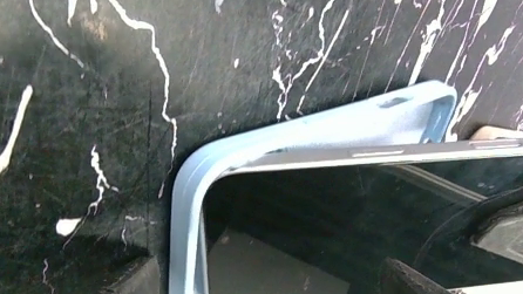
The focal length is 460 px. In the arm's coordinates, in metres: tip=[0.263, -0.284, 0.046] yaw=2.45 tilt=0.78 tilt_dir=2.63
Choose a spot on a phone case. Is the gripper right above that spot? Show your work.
Phone case: at (411, 115)
Going straight down, the gripper lands at: (244, 249)
Offset right in the image: about 0.104 m
Offset up in the image: about 0.007 m
Image right, in the arm's axes = (cos(yaw), sin(yaw)) = (cos(2.45), sin(2.45)) = (-0.770, 0.638)
Image up, in the arm's axes = (-sin(yaw), cos(yaw)) = (-0.638, -0.770)
Move = offset right * image right + offset up * image up = 0.104 * (-0.770, 0.638) + 0.007 * (-0.638, -0.770) = (-0.085, 0.061) m
Goal = tip + move = (0.263, -0.284) + (-0.085, 0.061) = (0.178, -0.223) m
Distance to move = sqrt((-0.085)^2 + 0.061^2) = 0.105 m
Lined up (within 0.02 m)? 0.105 >= 0.02, so no
